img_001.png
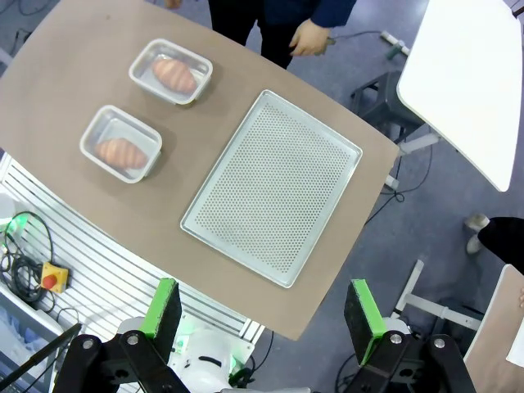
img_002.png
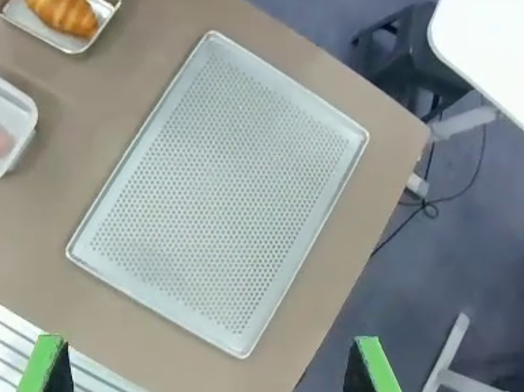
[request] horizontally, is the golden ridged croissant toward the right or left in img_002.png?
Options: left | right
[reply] left
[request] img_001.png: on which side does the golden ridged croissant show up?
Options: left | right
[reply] left
